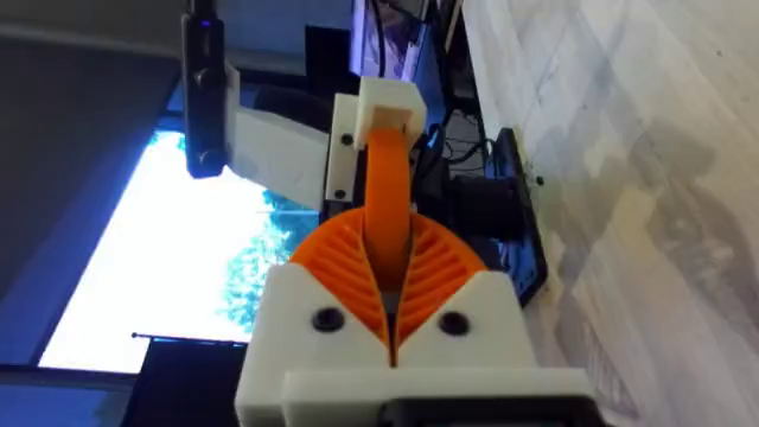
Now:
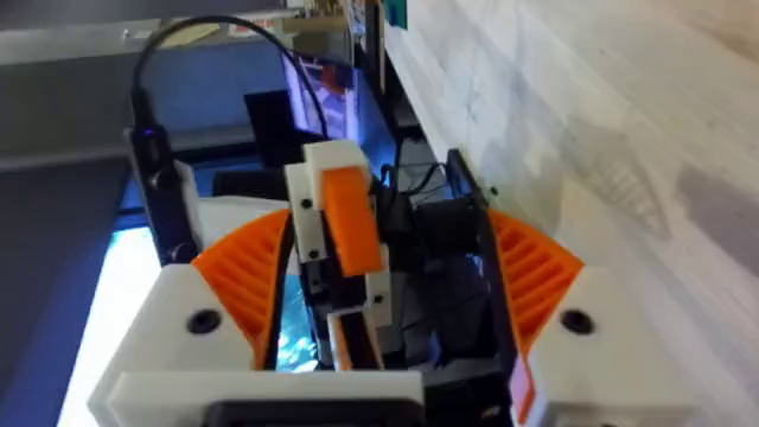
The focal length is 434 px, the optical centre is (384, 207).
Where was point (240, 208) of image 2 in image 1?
[278, 128]
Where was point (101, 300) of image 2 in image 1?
[124, 191]
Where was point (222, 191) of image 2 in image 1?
[264, 105]
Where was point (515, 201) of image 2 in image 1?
[560, 196]
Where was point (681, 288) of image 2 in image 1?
[727, 330]
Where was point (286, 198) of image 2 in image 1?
[327, 130]
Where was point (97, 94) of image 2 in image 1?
out of view
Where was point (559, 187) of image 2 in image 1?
[616, 193]
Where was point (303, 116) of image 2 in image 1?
[358, 62]
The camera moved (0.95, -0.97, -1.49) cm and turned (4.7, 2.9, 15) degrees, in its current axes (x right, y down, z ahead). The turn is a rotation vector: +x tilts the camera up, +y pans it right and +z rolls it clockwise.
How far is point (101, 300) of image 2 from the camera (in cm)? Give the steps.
Match in image 1: (124, 191)
Lens distortion: small
Corrected for the turn = (124, 191) rotated by (-4.7, -2.9, -15) degrees = (101, 300)
Disparity in x = 101 - 101 = 0 px, too small to triangulate
Depth ≈ 282.5 cm
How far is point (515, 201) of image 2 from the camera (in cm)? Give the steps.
Match in image 1: (560, 196)
Lens distortion: small
Corrected for the turn = (560, 196) rotated by (-4.7, -2.9, -15) degrees = (531, 190)
Disparity in x = 531 - 515 = 16 px
Pixels from centre = 531 - 384 = 147 px
Depth = (focal length × move right - pixels from centre × move ahead) / disparity = (434 × 0.95 - 147 × (-1.49)) / 16 = (412.3 - (-219.03)) / 16 = 631.33 / 16 = 39.5 cm
